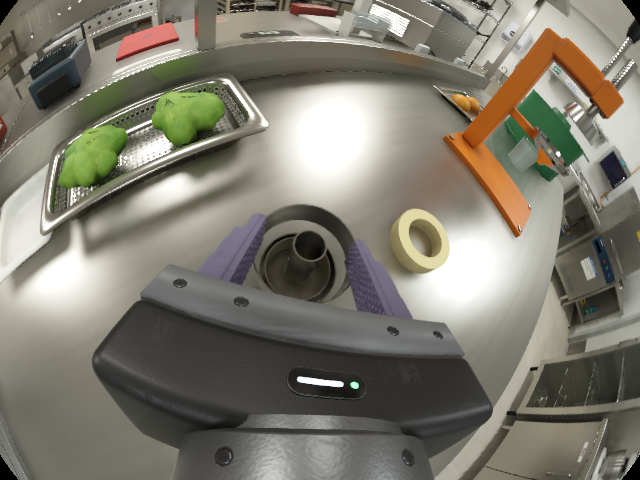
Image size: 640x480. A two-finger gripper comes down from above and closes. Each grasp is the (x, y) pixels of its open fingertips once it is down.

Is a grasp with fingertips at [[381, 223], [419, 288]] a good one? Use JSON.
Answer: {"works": false, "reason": "slips"}

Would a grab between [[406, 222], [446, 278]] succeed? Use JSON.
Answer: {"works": false, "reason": "finger_hits_object"}

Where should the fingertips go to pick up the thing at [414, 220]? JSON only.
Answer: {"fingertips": [[398, 214], [437, 272]]}

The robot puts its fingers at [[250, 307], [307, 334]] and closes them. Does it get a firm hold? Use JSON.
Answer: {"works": false, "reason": "misses"}

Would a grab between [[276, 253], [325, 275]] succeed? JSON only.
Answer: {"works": true}

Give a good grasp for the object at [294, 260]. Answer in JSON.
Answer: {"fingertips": [[277, 246], [328, 272]]}

